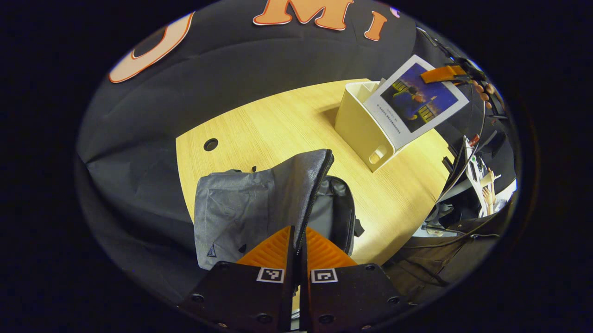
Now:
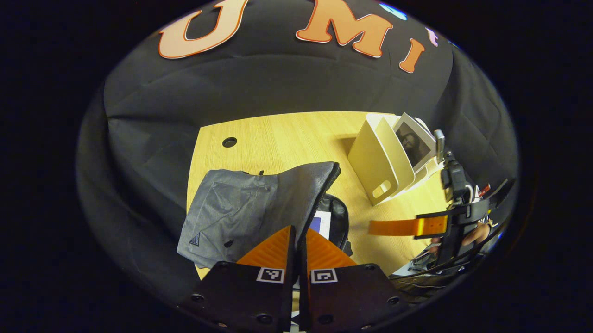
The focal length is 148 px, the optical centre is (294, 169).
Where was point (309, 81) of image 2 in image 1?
[274, 62]
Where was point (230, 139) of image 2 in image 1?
[210, 141]
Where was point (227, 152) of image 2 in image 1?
[212, 156]
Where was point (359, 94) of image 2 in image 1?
[328, 65]
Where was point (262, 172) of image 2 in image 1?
[255, 168]
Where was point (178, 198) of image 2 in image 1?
[180, 214]
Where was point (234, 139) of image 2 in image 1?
[215, 140]
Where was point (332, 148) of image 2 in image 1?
[317, 123]
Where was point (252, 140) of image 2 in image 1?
[233, 136]
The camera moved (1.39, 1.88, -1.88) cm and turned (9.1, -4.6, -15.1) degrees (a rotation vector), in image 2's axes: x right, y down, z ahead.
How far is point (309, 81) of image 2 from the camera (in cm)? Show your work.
In image 1: (274, 62)
Lens distortion: too large to triangulate
Depth by eye ~ 47.7 cm
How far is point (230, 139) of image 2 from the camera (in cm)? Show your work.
In image 1: (210, 141)
Lens distortion: too large to triangulate
Depth by eye ~ 51.2 cm
